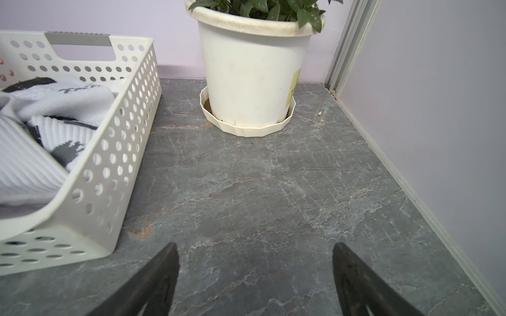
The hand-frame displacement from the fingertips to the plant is 44 mm right, 126 mm up and 149 mm forward.
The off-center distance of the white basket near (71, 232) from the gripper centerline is 120 mm left.
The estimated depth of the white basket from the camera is 116 mm.
